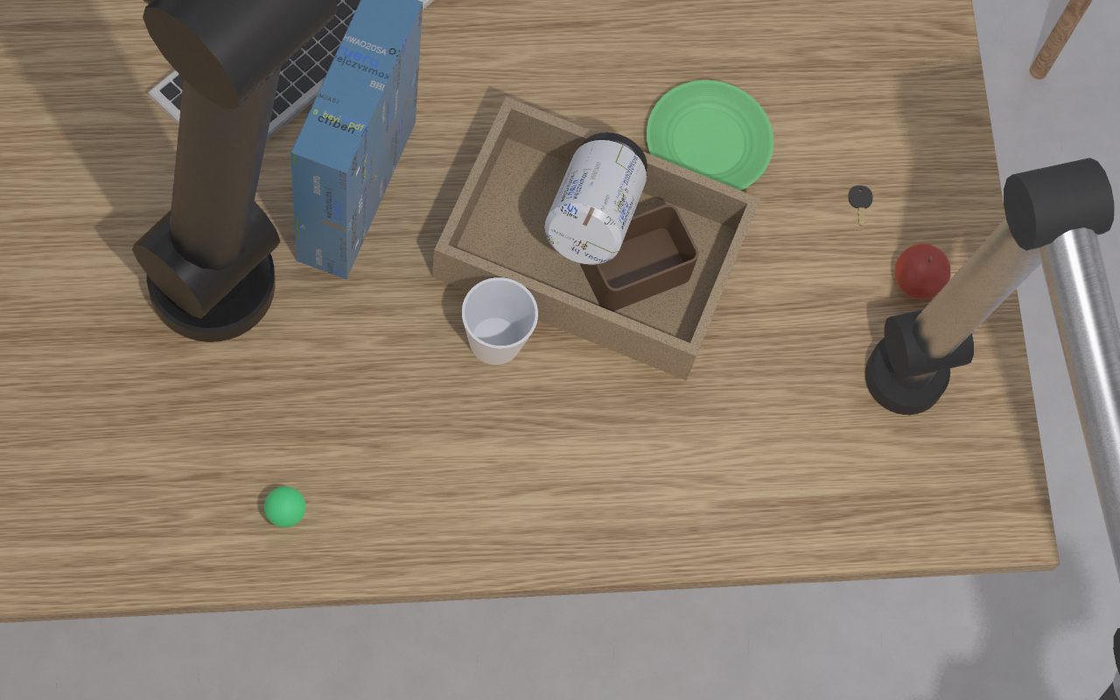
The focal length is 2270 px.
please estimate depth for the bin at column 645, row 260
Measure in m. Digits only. 2.50
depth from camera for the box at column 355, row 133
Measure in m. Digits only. 2.23
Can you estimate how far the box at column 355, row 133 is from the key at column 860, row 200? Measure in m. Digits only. 0.63
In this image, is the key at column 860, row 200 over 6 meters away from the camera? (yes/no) No.
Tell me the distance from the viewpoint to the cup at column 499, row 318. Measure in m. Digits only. 2.46
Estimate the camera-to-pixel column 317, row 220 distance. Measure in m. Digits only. 2.35
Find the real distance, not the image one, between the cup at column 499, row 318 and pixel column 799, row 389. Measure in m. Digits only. 0.34
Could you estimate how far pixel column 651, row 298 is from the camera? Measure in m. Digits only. 2.49
